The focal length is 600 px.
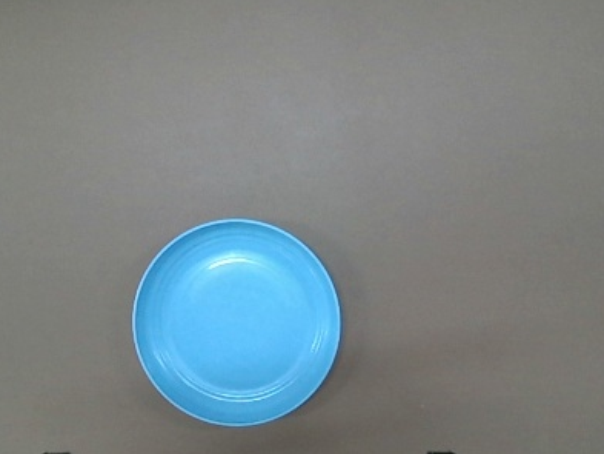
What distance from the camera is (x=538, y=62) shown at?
586mm

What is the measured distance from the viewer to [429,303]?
58.6cm

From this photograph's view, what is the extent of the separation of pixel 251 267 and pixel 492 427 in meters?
0.286

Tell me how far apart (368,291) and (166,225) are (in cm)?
20.8

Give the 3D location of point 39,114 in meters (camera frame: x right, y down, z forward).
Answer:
(-0.260, -0.111, 0.584)

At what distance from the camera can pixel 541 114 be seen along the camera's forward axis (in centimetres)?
58.6

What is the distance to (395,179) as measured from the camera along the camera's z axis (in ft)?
1.922

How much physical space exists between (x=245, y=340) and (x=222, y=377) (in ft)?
0.140

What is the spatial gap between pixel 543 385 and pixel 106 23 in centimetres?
55.8

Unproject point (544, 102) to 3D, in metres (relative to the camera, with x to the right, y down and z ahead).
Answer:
(0.236, -0.121, 0.586)

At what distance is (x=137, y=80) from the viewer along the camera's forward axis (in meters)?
0.584

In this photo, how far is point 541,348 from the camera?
587mm

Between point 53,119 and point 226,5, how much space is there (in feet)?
0.671

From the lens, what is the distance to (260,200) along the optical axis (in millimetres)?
585

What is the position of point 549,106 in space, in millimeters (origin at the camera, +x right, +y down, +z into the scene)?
(241, -117, 586)

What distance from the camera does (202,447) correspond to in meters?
0.586

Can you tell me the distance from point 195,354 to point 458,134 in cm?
33.4

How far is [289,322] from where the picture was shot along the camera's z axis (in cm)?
57.9
